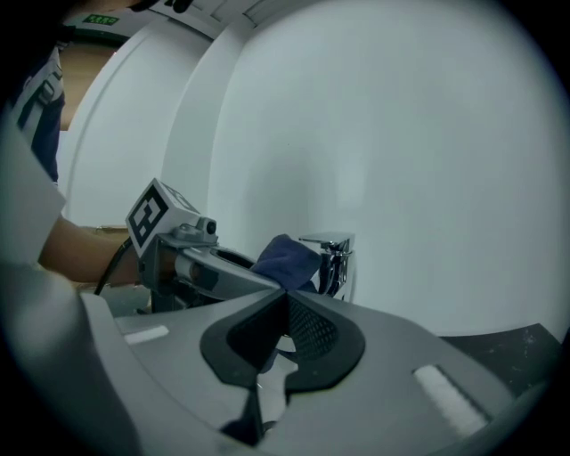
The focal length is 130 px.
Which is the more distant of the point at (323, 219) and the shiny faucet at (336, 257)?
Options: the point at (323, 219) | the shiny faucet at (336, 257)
the point at (323, 219)

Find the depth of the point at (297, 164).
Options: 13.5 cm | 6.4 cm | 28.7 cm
28.7 cm

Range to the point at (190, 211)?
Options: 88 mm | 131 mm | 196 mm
131 mm

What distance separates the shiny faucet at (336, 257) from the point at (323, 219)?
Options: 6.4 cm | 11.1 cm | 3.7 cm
11.1 cm

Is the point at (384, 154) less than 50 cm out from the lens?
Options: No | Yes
Yes

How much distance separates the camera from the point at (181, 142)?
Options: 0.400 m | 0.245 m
0.400 m

